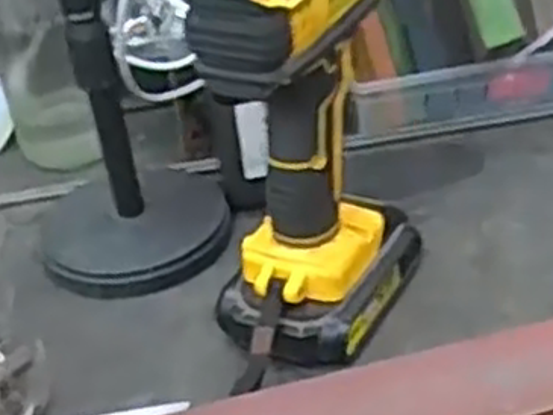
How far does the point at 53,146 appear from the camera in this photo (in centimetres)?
71.9

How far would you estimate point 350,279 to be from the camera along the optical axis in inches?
20.30

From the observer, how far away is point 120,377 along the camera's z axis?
0.525 meters

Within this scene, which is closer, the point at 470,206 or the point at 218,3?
the point at 218,3

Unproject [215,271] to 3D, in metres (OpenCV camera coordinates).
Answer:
(-0.034, 0.036, 0.585)

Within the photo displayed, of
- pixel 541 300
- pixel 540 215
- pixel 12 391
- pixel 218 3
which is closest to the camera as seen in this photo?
pixel 218 3

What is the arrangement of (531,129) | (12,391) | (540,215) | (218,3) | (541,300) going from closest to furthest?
1. (218,3)
2. (12,391)
3. (541,300)
4. (540,215)
5. (531,129)

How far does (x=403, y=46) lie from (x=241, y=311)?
0.230 meters

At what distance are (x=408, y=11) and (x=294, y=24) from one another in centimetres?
24.6

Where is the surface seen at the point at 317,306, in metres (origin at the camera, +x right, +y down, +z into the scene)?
(0.020, 0.049, 0.509)

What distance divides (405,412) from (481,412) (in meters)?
0.031

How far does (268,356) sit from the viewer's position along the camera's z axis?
498mm

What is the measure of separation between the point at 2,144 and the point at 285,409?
0.374 meters

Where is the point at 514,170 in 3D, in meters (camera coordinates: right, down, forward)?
(0.149, -0.023, 0.645)

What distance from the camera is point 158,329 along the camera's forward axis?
0.557 meters

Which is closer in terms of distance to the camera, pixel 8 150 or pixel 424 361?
pixel 424 361

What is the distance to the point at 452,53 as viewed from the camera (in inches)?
26.58

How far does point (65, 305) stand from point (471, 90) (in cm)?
30.0

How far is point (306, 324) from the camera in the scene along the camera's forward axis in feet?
1.657

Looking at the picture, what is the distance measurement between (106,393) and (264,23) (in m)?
0.209

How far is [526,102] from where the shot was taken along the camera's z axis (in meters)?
0.694

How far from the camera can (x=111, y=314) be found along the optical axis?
1.860 feet

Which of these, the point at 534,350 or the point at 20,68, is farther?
the point at 20,68
